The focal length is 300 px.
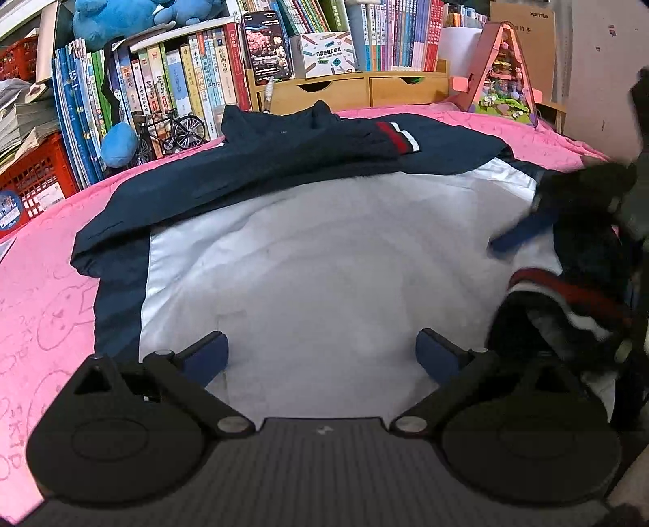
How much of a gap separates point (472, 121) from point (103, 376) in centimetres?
62.8

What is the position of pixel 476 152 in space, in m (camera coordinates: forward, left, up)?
(0.302, -0.176, 0.127)

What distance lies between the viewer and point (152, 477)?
0.126ft

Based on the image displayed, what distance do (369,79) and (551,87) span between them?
448 mm

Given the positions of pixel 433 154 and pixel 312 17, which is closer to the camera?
pixel 433 154

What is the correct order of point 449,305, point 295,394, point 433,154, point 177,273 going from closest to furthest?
point 295,394, point 449,305, point 177,273, point 433,154

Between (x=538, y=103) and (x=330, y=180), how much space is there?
25.05 inches

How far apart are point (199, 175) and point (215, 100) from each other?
325mm

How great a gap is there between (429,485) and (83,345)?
0.730 ft

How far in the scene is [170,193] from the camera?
0.803 feet

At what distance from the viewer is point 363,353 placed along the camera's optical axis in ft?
0.46

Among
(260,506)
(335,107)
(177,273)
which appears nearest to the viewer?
(260,506)

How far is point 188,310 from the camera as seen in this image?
0.523ft

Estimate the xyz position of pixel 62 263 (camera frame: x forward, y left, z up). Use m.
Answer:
(0.246, 0.293, -0.001)

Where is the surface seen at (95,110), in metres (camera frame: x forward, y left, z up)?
(0.362, 0.394, 0.263)

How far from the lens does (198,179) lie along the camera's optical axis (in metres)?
0.26

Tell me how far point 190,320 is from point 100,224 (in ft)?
0.48

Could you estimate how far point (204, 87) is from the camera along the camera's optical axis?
1.545 feet

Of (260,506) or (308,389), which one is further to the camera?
(308,389)

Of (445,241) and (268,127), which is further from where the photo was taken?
(268,127)

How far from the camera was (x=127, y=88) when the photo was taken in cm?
39.0

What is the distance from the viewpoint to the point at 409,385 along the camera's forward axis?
12.4cm

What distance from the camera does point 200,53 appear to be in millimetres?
427
